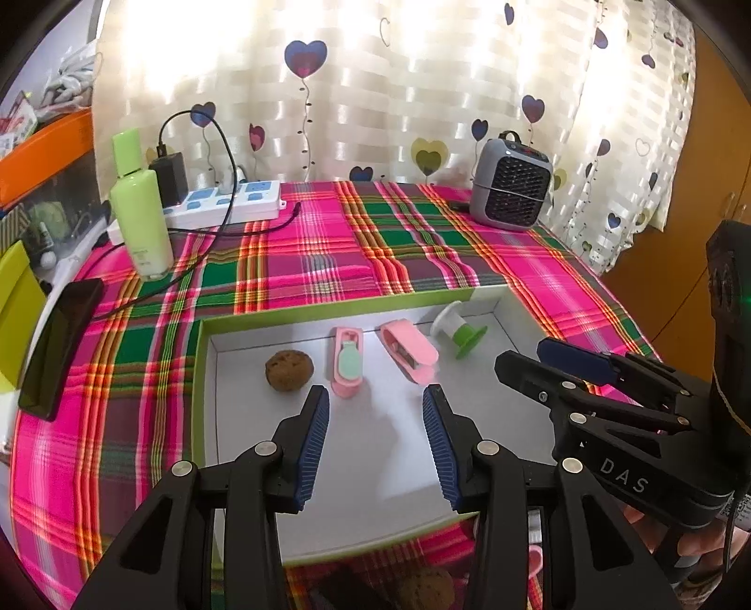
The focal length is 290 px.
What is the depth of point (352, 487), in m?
0.143
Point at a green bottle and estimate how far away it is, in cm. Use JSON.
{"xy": [138, 207], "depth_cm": 17.6}
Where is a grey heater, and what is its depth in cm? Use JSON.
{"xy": [511, 186], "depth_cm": 33.3}
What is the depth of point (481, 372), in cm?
20.8
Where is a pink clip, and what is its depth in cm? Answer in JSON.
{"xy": [408, 357], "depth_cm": 19.5}
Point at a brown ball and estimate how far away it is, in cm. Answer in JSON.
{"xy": [288, 369], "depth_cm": 16.5}
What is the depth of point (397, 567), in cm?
11.2
